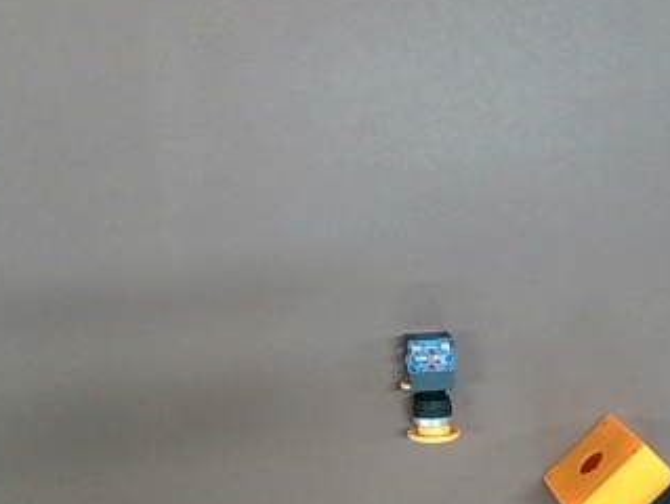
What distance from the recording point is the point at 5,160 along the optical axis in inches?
23.39

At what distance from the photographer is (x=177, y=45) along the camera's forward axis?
0.584 meters

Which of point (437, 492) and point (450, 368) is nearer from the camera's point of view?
point (450, 368)

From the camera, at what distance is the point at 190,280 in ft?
1.976

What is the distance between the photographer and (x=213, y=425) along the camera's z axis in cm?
61.3

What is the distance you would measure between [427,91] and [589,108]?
0.388ft

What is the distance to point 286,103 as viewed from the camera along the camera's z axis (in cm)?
58.8

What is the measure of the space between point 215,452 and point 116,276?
0.152 metres

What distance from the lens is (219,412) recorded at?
24.10 inches

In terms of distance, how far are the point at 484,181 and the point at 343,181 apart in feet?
0.337

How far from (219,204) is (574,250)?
0.864ft

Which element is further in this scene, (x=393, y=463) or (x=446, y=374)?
(x=393, y=463)

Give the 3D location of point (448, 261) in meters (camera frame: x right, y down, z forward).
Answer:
(0.084, 0.007, 0.600)

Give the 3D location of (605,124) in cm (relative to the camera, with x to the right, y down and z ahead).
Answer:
(19.7, -9.2, 58.8)

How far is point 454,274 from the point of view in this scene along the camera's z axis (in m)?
0.600

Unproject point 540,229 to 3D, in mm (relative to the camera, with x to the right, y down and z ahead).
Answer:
(152, -16, 597)

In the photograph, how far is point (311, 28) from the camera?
1.911 feet

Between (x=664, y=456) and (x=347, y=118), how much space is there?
0.351 meters

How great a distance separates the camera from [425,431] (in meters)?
0.584

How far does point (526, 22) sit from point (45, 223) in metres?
0.379
